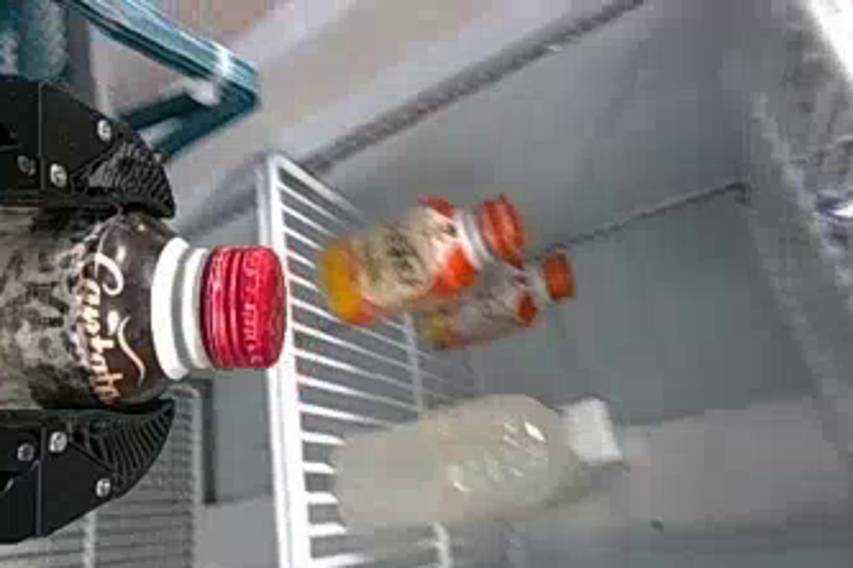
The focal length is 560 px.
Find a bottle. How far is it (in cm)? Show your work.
Position in the image: (400, 267)
Opposite edges: (327, 300), (515, 212)
Apparent size = √((515 - 327)² + (300 - 212)²) = 208 px
Real size ≈ 13.0 cm
Distance = focal length × real size / apparent size = 560 × 13.0 / 208 = 35.0 cm
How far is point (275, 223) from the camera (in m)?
0.358
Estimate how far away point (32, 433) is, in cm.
11.7
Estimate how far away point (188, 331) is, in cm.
16.4
